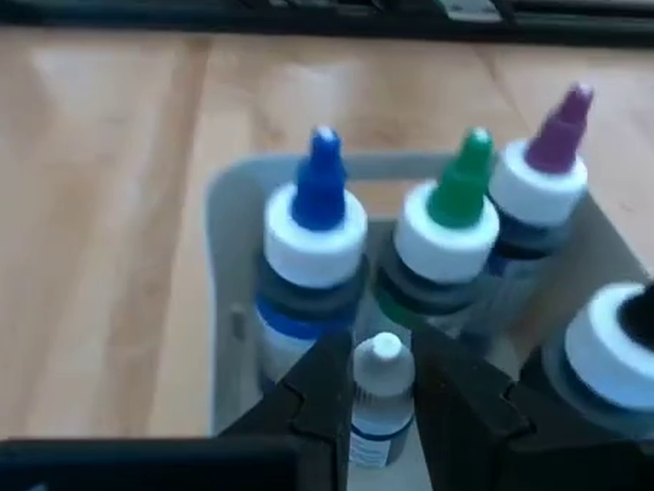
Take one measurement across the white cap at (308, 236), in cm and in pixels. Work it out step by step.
Physical span: about 2.6 cm
Endpoints: (264, 229), (363, 245)
Span in pixels = sqrt((363 - 264)^2 + (245 - 229)^2) = 100 px
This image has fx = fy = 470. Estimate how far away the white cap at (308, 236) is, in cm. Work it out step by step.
Depth = focal length * physical span / span in pixels = 470 * 2.6 / 100 = 12.2 cm
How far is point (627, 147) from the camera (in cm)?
34.0
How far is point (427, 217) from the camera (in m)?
0.127
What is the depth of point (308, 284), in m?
0.126
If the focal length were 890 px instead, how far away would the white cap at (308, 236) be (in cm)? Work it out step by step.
Depth = focal length * physical span / span in pixels = 890 * 2.6 / 100 = 23.1 cm
